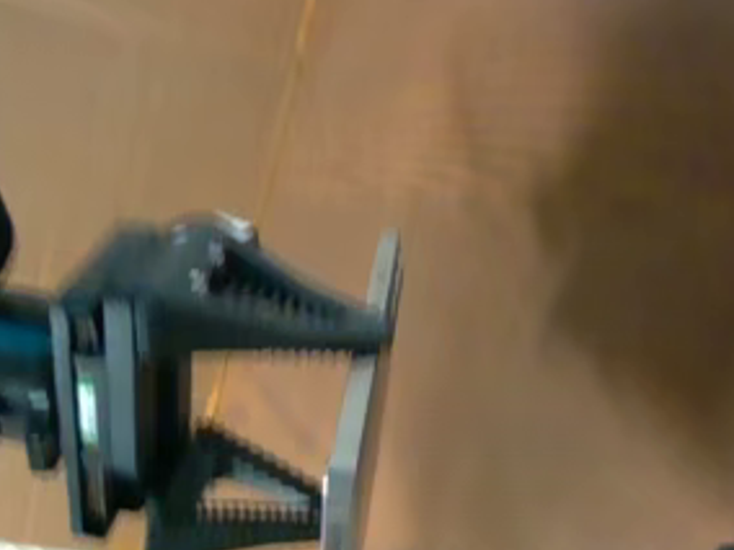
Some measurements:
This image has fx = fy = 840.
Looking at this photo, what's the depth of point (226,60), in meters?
0.880 meters

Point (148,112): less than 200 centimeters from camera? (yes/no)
yes

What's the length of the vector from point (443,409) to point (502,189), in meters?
0.122 meters

